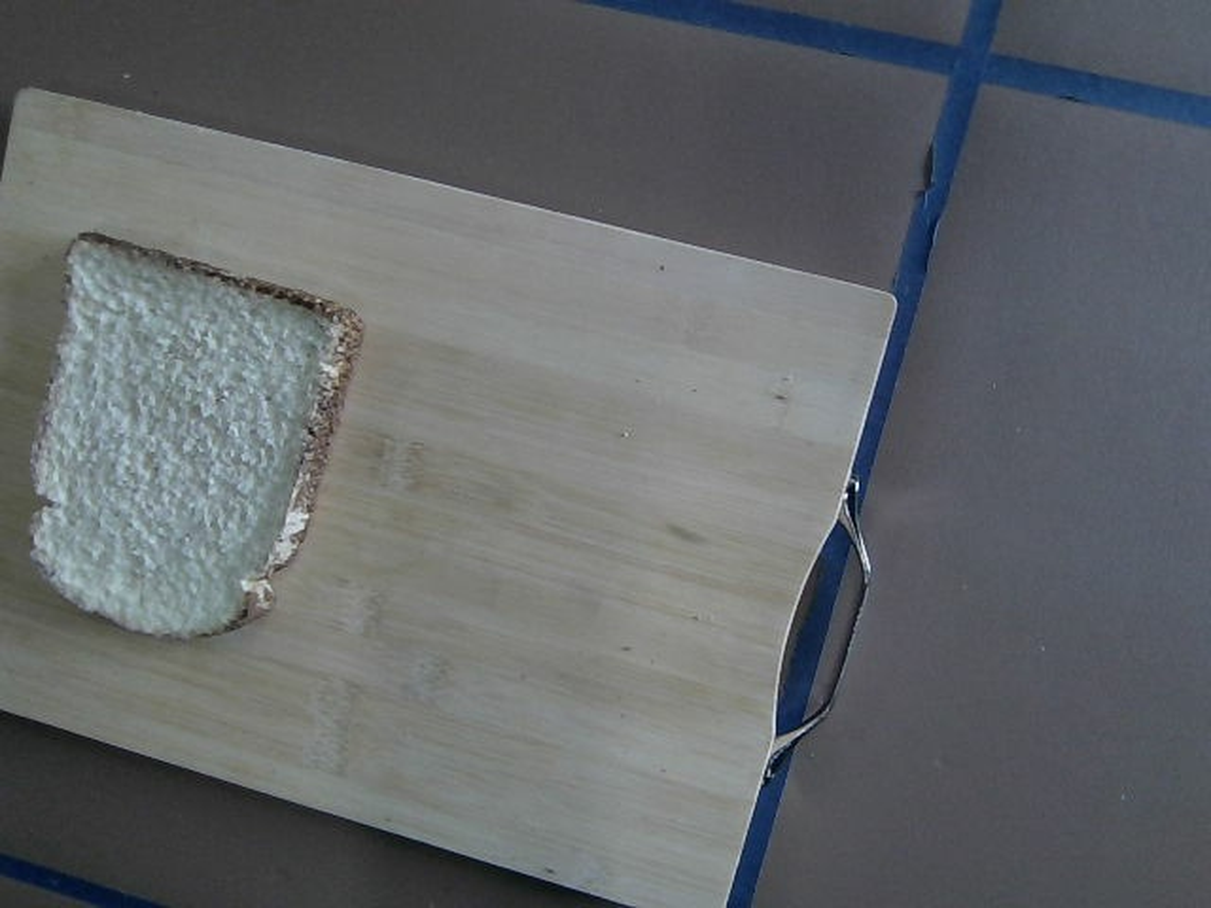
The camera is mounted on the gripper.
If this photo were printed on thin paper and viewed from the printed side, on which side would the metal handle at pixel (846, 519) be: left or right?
Right.

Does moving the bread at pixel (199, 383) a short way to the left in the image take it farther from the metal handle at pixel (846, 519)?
Yes.

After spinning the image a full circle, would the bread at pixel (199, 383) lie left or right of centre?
Left.

